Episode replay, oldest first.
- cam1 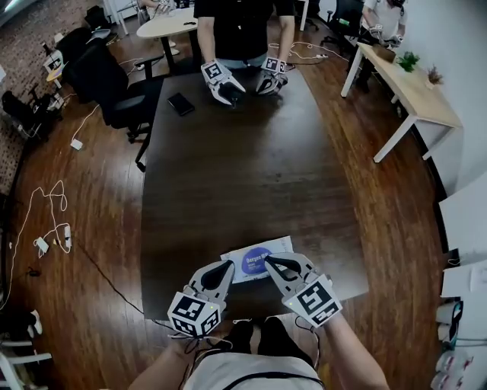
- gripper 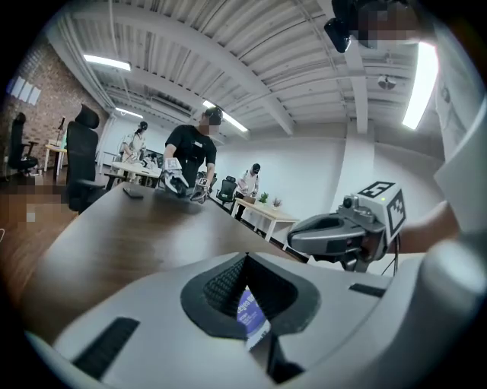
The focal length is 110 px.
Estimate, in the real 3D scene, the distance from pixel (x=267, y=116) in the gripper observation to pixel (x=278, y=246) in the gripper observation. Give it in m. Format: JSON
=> {"estimate_m": 3.32}
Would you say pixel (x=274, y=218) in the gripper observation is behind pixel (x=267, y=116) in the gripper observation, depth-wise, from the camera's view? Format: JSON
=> {"estimate": false}
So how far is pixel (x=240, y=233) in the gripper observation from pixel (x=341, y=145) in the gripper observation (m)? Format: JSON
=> {"estimate_m": 2.66}
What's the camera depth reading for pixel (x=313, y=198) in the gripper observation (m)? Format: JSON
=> {"estimate_m": 2.16}
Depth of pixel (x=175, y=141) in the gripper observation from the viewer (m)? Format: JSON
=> {"estimate_m": 0.81}
